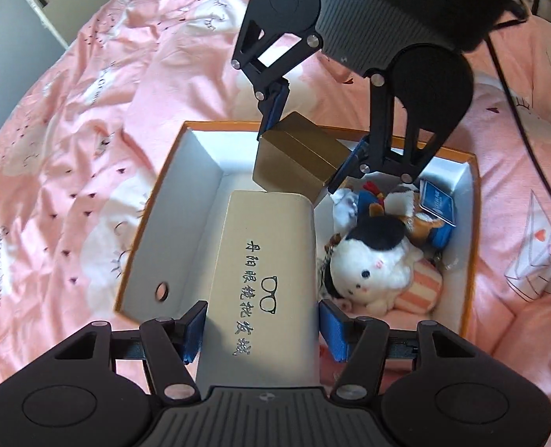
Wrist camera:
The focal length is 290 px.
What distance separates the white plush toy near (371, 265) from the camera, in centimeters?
21.3 centimeters

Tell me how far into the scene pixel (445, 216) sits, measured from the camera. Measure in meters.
0.222 meters

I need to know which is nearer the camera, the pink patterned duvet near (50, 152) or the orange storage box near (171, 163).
The orange storage box

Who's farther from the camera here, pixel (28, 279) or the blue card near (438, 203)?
Pixel (28, 279)

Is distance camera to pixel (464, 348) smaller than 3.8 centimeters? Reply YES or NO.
NO

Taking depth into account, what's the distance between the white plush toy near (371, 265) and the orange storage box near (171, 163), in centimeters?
19.8 centimeters

